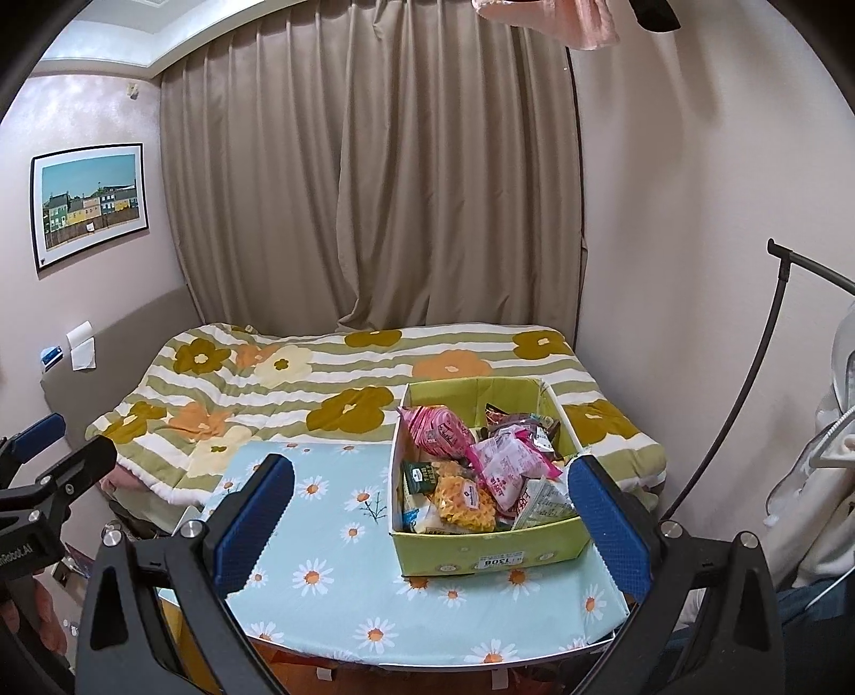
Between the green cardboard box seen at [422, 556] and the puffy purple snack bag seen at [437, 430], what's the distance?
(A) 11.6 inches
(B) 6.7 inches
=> B
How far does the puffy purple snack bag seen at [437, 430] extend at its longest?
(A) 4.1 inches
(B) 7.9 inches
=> A
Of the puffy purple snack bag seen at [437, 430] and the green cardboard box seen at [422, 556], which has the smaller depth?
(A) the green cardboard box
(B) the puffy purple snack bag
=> A
